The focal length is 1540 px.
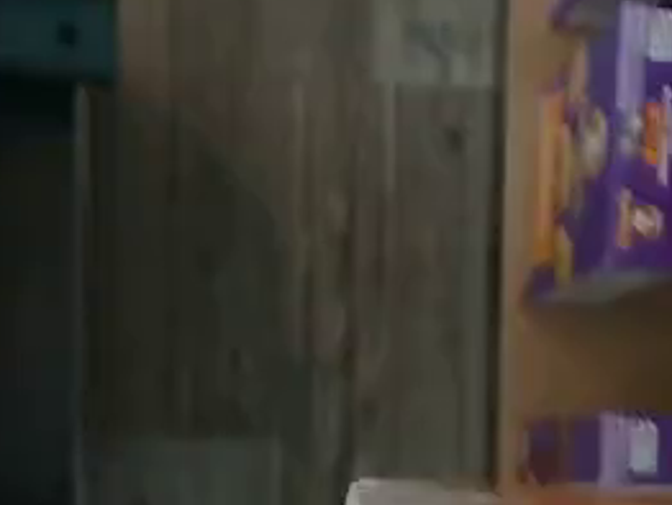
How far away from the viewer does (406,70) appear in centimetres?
110.3

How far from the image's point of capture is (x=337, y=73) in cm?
109.7

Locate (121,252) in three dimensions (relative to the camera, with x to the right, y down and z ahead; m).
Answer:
(-0.146, 0.000, 1.064)

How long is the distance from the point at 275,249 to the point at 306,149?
73mm

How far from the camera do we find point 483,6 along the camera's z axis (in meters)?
1.114

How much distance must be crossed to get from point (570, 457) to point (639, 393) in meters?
0.162

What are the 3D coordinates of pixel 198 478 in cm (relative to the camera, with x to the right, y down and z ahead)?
(-9.4, 15.3, 104.7)

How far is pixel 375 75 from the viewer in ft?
3.608

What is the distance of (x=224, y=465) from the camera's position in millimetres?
1050

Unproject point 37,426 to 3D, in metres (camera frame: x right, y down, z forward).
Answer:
(-0.139, 0.081, 0.720)

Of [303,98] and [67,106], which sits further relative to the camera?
[303,98]

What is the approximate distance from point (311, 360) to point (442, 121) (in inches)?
7.57

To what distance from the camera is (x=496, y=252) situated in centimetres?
107.5

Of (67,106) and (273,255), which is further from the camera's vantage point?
(273,255)

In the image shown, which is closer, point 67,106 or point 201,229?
point 67,106

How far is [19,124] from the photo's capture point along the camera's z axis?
73.3 centimetres

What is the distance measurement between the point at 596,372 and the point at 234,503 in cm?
26.1

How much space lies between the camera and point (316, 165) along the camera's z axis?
3.565 feet

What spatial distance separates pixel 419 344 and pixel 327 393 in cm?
7.3

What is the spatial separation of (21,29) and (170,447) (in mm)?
411

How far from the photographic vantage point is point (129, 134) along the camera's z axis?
3.529 feet
